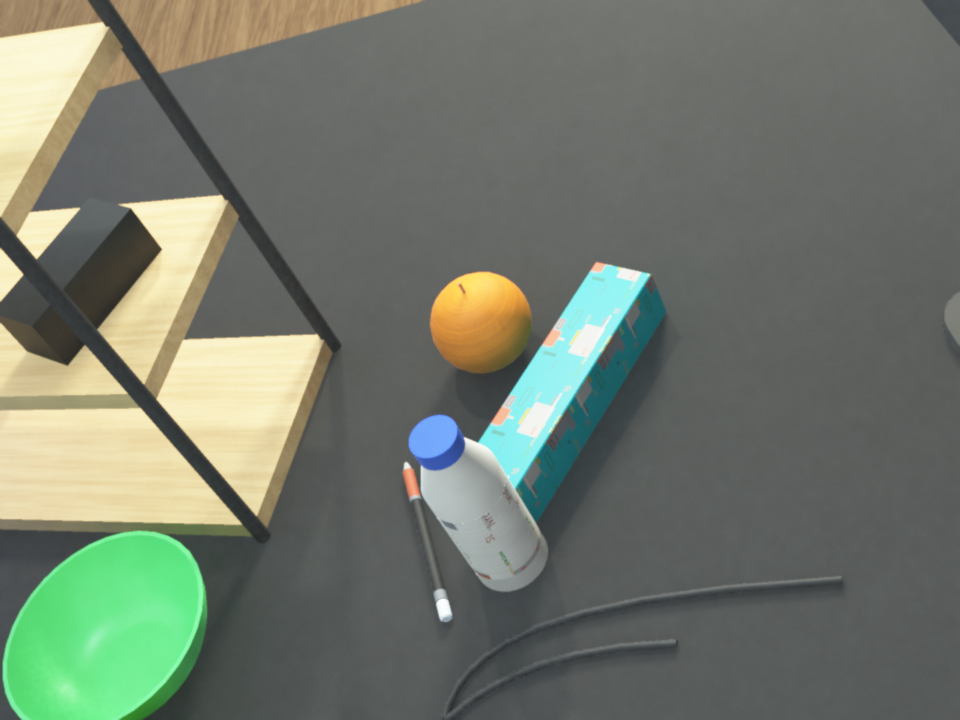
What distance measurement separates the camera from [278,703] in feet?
3.057

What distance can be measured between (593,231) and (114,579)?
42.7cm

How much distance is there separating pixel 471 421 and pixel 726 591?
9.39 inches

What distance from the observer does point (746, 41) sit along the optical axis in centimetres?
117.0

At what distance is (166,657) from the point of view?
3.224ft

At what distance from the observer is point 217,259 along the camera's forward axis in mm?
983

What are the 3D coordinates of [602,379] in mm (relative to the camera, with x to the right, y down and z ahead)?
(81, 13, 972)

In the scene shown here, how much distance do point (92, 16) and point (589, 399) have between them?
283.1 cm

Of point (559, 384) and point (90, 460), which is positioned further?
point (90, 460)

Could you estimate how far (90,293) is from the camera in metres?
0.948

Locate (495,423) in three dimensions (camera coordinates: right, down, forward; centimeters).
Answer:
(1.0, 4.1, 95.8)

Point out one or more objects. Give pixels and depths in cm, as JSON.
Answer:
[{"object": "box", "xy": [573, 381], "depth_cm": 95.6}, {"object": "block", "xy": [85, 272], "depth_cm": 94.1}]

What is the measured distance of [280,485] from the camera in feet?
3.430

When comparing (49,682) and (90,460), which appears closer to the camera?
(49,682)

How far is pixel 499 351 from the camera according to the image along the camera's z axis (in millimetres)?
1006

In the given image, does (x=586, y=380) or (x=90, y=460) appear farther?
(x=90, y=460)

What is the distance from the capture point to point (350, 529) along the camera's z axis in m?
1.000

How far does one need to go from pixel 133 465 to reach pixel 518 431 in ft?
1.053
